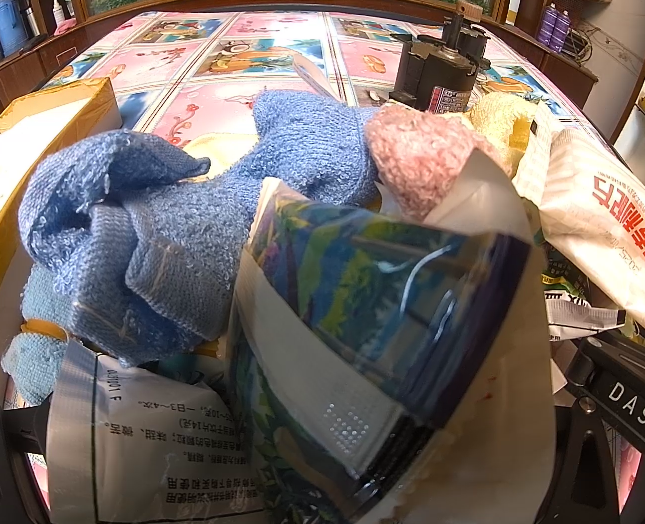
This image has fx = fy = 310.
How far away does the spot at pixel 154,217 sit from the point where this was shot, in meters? Roughly 0.074 meters
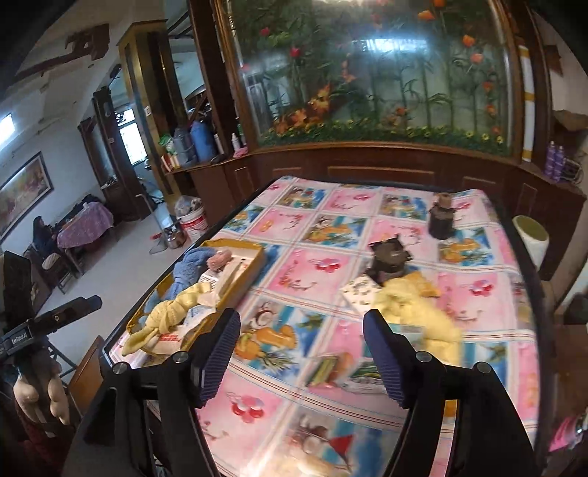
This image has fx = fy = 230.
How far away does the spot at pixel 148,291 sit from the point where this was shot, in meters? Roughly 0.473 meters
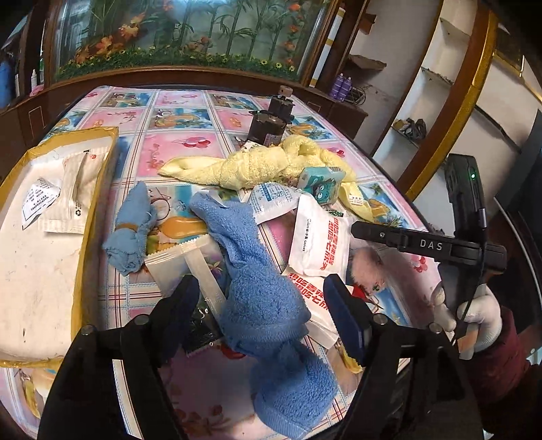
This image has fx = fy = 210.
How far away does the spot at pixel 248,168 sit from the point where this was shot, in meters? Roughly 0.236 meters
